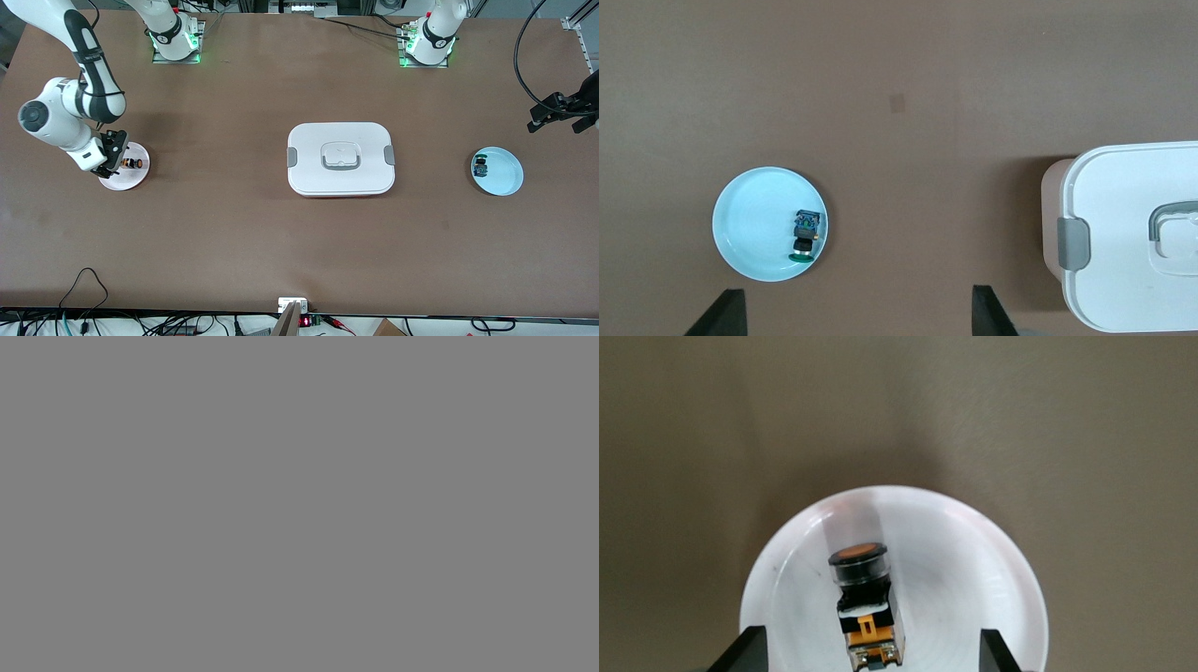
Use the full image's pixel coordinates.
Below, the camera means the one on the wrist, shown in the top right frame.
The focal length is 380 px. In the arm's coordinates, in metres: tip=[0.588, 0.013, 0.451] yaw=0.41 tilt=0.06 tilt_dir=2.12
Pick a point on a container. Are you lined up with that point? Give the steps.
Container: at (1129, 234)
Spot straight below the gripper: (882, 179)
Gap right in the image ≈ 0.306 m
Gap up in the image ≈ -0.058 m
Image right, in the arm's axes = (cos(yaw), sin(yaw)) = (cos(0.41), sin(0.41)) = (0.917, 0.399)
Image up, in the arm's axes = (-sin(yaw), cos(yaw)) = (-0.399, 0.917)
Move = gap right × image right + gap up × image up = 0.306 × (0.917, 0.399) + (-0.058) × (-0.399, 0.917) = (0.304, 0.069) m
Goal = tip + move = (0.588, 0.013) + (0.304, 0.069) = (0.892, 0.082) m
Length of the move = √(0.304² + 0.069²) = 0.312 m
Lined up (within 0.02 m)? 0.312 ≥ 0.02, so no
